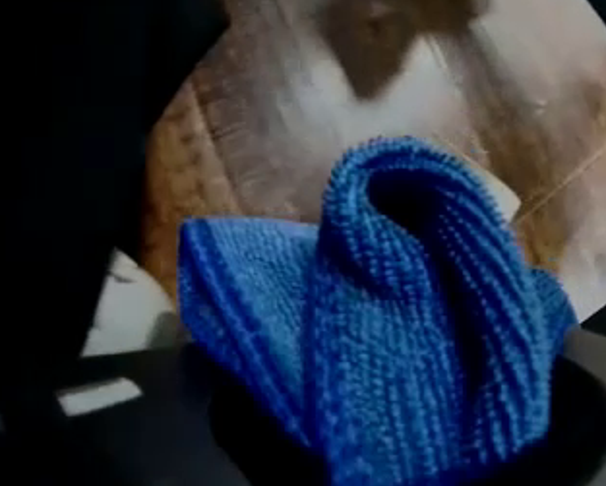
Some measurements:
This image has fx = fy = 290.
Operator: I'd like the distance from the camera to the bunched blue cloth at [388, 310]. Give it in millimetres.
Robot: 76mm
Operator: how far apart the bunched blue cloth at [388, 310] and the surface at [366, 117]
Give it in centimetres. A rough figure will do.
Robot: 13cm
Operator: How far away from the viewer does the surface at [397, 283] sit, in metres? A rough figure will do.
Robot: 0.08m
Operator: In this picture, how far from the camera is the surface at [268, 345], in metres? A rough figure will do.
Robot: 0.09m
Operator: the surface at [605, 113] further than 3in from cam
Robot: yes
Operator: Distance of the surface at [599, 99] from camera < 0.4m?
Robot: yes
